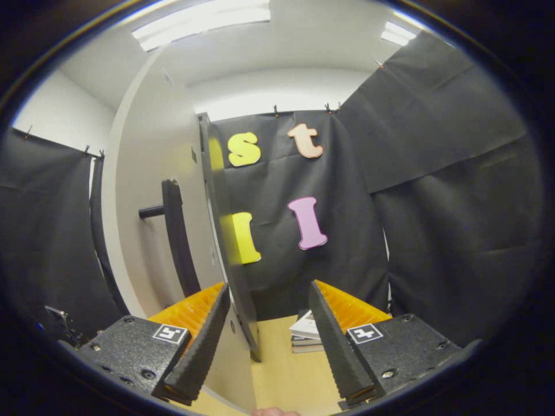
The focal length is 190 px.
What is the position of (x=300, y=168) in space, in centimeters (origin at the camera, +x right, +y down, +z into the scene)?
(13.3, -25.9, 103.5)

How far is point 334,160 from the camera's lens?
3.454 feet

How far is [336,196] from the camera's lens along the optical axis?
1000mm

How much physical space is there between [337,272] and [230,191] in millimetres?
765

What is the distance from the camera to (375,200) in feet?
3.170

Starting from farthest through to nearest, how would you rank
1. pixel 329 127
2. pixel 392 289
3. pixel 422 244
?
pixel 329 127 → pixel 392 289 → pixel 422 244

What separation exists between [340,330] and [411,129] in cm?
95.2

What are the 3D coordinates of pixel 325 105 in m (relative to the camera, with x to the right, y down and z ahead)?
(0.383, -0.910, 1.202)

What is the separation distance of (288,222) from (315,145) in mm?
579

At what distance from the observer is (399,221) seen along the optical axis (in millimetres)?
822

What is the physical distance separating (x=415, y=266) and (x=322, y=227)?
1.917 ft

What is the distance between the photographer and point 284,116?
3.815 feet

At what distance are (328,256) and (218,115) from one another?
1.305 meters

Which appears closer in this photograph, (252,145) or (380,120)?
(380,120)

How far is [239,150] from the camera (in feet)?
3.359

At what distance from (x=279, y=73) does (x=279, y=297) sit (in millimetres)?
2098

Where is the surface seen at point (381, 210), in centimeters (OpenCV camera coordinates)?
(59.4, 0.9, 93.6)

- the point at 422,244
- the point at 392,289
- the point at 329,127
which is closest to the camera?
the point at 422,244

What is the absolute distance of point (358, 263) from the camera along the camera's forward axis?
91.9cm

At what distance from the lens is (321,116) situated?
115.8 centimetres

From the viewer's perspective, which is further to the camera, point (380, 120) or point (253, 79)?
point (253, 79)

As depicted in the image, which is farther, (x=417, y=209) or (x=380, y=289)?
(x=380, y=289)

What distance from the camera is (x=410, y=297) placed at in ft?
2.338
